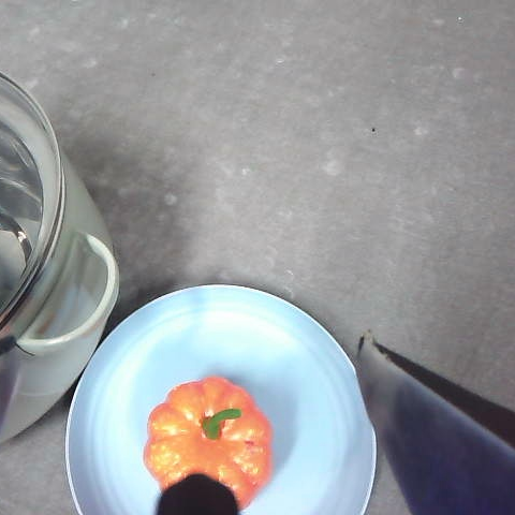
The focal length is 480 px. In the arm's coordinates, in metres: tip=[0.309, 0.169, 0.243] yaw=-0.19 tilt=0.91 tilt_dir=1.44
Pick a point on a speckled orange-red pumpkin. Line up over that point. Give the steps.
Speckled orange-red pumpkin: pixel (208, 429)
Where the gripper would land: (205, 451)
Offset right in the image ~ 0.002 m
Offset up in the image ~ 0.010 m
Image right, in the arm's axes = (cos(yaw), sin(yaw)) = (cos(-0.19), sin(-0.19)) = (0.982, -0.189)
Image up, in the arm's axes = (-sin(yaw), cos(yaw)) = (0.189, 0.982)
Move = offset right * image right + offset up * image up = 0.002 * (0.982, -0.189) + 0.010 * (0.189, 0.982) = (0.004, 0.009) m
New position = tip + move = (0.309, 0.169) + (0.004, 0.009) = (0.313, 0.178) m
Length of the move = sqrt(0.004**2 + 0.009**2) = 0.010 m
Lined up before the move (within 0.02 m)? 0.010 < 0.02, so yes
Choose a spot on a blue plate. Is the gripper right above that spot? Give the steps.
Blue plate: pixel (244, 335)
Where the gripper would land: (205, 451)
Offset right in the image ~ 0.029 m
Offset up in the image ~ 0.087 m
Image right, in the arm's axes = (cos(yaw), sin(yaw)) = (cos(-0.19), sin(-0.19)) = (0.982, -0.189)
Image up, in the arm's axes = (-sin(yaw), cos(yaw)) = (0.189, 0.982)
Move = offset right * image right + offset up * image up = 0.029 * (0.982, -0.189) + 0.087 * (0.189, 0.982) = (0.045, 0.080) m
New position = tip + move = (0.309, 0.169) + (0.045, 0.080) = (0.354, 0.249) m
Length of the move = sqrt(0.045**2 + 0.080**2) = 0.092 m
Lined up (within 0.02 m)? 0.092 >= 0.02, so no
